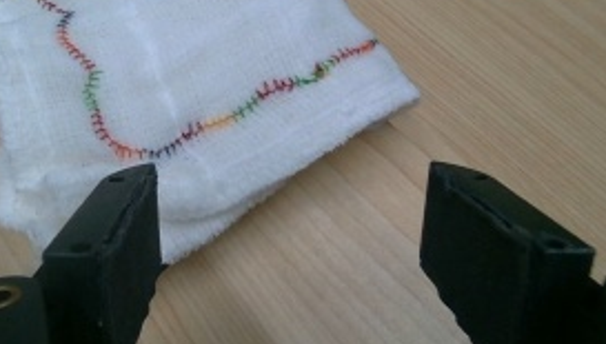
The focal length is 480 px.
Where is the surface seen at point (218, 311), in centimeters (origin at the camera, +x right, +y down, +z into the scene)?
(-2.6, 4.2, 14.5)

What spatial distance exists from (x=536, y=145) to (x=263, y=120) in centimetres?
11.7

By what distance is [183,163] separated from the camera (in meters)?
0.15

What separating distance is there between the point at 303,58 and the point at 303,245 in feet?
0.20

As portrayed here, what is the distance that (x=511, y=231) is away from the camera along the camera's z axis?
0.08m

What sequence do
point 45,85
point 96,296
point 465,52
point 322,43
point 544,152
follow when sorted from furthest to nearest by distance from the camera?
1. point 465,52
2. point 544,152
3. point 322,43
4. point 45,85
5. point 96,296

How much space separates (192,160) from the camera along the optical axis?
147 mm

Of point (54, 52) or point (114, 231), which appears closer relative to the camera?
point (114, 231)

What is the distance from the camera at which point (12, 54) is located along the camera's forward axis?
145 mm

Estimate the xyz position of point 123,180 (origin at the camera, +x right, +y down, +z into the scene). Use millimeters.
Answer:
(-35, 2, 89)

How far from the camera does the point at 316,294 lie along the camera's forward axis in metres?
0.15

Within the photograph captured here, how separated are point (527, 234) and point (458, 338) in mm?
96

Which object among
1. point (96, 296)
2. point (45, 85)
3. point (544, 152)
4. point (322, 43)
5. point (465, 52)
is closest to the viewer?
point (96, 296)

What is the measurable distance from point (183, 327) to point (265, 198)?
46 mm

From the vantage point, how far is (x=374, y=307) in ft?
0.52

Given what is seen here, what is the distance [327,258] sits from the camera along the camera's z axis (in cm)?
16.2

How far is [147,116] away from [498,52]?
163 mm

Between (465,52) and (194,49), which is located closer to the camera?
(194,49)

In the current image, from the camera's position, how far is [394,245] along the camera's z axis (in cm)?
16.9

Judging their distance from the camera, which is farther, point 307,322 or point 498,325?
point 307,322

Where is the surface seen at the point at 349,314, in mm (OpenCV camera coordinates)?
(14, 44, 154)

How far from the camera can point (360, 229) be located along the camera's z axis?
16.9cm

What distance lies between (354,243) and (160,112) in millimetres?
77
